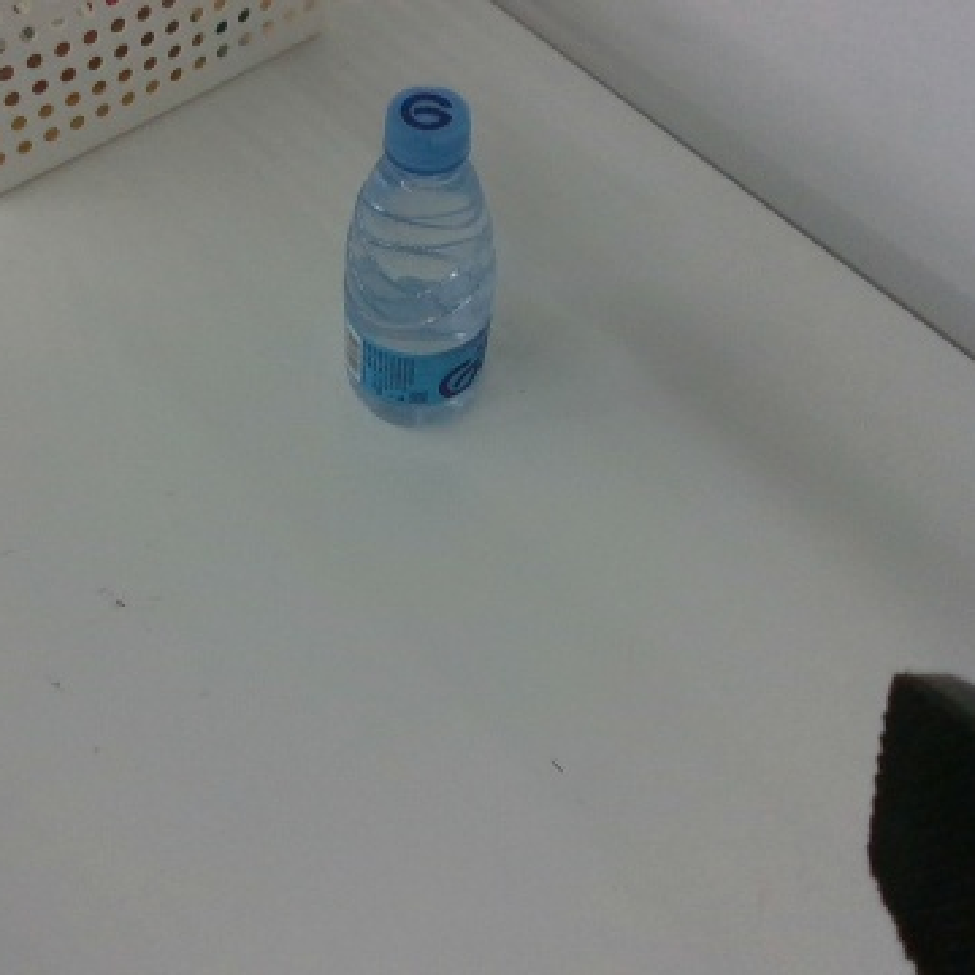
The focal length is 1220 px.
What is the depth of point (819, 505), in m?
0.560
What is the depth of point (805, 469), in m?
0.570
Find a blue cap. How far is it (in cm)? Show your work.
Pixel: (426, 131)
Edges: (385, 130), (469, 130)
Span in the image = 469 − 385 = 84 px
Actual span ≈ 3.1 cm
Distance from the camera = focal length × actual span ÷ span in the image = 1220 × 3.1 ÷ 84 = 45.0 cm
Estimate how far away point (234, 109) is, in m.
0.680
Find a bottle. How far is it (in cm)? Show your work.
Pixel: (421, 255)
Edges: (348, 255), (494, 255)
Span in the image = 494 − 348 = 146 px
Actual span ≈ 6.1 cm
Distance from the camera = focal length × actual span ÷ span in the image = 1220 × 6.1 ÷ 146 = 51.0 cm
